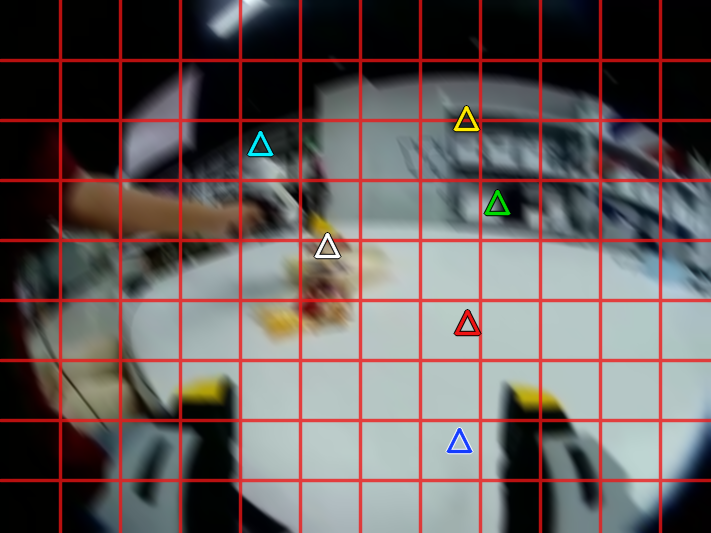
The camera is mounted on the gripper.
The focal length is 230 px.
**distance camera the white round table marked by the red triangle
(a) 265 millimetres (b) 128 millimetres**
(a) 265 millimetres

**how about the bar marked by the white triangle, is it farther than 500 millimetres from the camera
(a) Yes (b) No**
(b) No

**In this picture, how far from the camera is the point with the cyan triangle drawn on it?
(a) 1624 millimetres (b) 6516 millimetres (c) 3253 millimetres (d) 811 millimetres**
(c) 3253 millimetres

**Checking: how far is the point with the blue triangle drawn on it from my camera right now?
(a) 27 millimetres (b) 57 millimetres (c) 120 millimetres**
(c) 120 millimetres

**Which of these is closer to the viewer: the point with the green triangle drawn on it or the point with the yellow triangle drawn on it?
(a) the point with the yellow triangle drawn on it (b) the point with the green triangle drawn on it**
(a) the point with the yellow triangle drawn on it

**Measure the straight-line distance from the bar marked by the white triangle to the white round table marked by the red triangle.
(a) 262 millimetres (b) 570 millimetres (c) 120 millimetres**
(a) 262 millimetres

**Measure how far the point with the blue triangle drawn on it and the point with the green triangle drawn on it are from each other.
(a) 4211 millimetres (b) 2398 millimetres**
(b) 2398 millimetres

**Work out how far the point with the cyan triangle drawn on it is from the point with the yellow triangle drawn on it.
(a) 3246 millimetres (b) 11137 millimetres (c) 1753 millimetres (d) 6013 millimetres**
(a) 3246 millimetres

